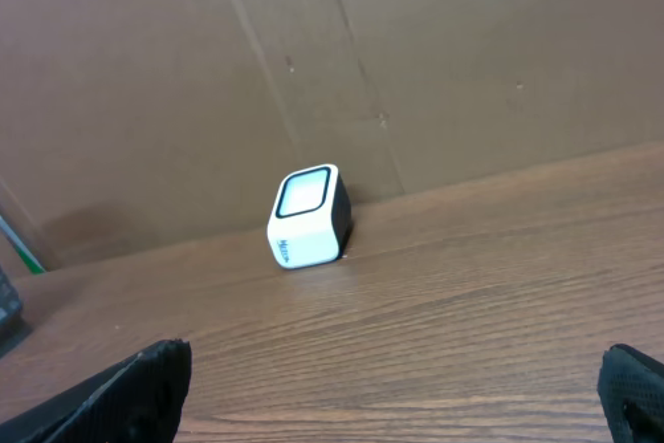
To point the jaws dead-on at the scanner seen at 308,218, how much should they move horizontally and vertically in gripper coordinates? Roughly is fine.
11 cm to the left / 16 cm down.

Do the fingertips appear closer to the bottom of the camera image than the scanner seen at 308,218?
Yes.

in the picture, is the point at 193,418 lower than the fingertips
Yes.

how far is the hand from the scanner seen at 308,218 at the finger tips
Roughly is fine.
45 cm.

